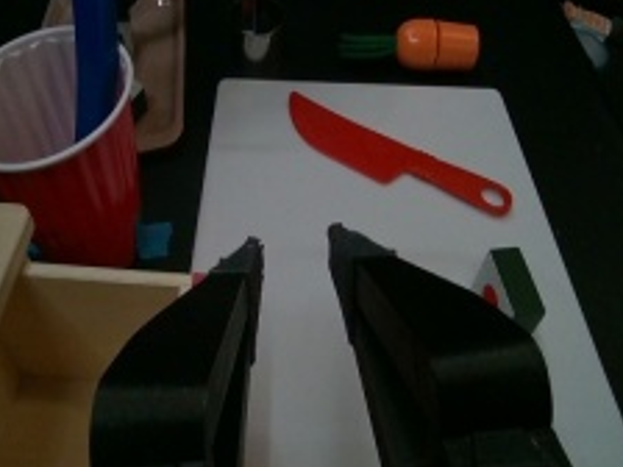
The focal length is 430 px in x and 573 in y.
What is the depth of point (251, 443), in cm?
23.1
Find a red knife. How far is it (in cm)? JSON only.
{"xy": [390, 148], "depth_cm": 34.0}
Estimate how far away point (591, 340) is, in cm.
26.3
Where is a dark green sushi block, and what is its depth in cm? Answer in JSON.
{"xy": [515, 282], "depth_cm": 24.3}
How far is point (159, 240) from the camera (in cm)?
29.8
